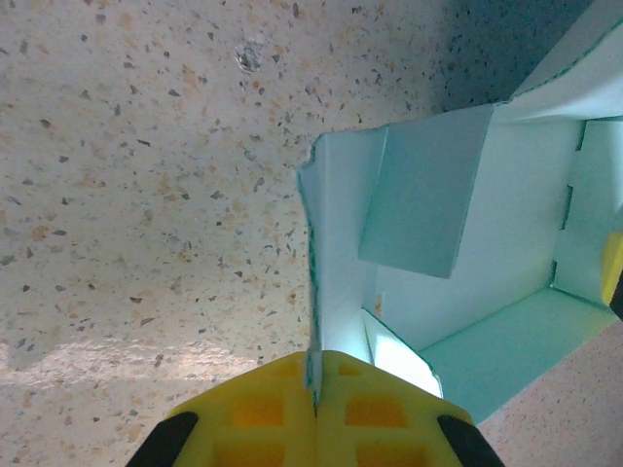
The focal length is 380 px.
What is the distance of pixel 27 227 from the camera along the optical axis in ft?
0.30

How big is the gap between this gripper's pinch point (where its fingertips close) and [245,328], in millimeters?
43

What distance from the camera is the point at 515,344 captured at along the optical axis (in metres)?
0.17

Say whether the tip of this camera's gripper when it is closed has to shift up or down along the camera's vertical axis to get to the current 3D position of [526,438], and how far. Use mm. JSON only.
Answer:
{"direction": "down", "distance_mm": 118}

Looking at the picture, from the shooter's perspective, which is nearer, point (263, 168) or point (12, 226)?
point (12, 226)

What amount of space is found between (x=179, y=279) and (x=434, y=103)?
11.4cm

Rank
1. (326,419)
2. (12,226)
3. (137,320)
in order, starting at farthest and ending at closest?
(137,320) > (12,226) > (326,419)

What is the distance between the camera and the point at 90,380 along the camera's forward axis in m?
0.11

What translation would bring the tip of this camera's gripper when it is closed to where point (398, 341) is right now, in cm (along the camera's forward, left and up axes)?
(2.8, -2.7, 0.0)

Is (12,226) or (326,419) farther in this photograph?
(12,226)

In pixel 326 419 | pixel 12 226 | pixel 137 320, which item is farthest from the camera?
pixel 137 320

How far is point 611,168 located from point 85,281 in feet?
0.74

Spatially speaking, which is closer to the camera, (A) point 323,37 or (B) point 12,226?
(B) point 12,226

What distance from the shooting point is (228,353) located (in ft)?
0.42

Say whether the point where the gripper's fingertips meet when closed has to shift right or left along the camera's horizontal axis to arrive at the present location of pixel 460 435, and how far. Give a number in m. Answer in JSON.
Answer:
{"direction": "right", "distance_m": 0.021}

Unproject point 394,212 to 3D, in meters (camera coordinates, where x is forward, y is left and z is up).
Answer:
(0.113, -0.025, 0.006)

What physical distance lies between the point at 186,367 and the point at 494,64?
0.552ft

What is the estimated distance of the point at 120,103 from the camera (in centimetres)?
9.3

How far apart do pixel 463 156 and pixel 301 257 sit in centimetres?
6.2

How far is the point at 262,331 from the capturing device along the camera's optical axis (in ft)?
0.43

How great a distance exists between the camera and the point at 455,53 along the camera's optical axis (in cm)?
14.6

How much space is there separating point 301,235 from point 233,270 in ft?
0.09

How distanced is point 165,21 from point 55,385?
0.10m

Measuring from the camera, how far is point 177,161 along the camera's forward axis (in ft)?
0.34

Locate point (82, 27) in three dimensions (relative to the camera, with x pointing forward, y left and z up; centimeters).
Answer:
(8.6, 5.3, 4.7)

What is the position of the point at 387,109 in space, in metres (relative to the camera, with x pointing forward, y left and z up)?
(0.136, -0.028, 0.044)

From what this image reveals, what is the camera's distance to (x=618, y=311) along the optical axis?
0.555ft
